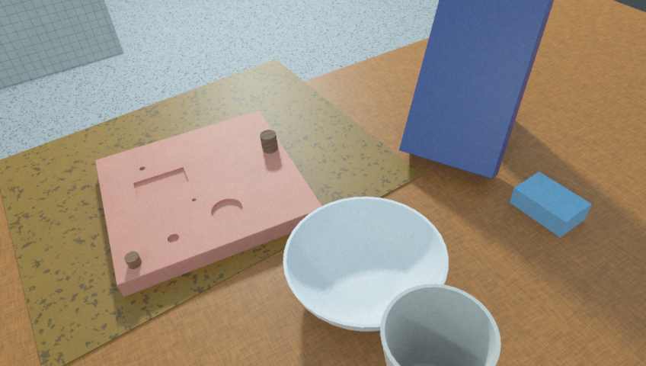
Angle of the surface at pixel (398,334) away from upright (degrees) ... 7 degrees
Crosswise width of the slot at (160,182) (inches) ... 1.2 in
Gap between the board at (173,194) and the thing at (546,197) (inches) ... 8.2 in
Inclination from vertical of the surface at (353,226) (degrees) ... 48 degrees
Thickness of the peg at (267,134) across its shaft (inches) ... 0.8 in
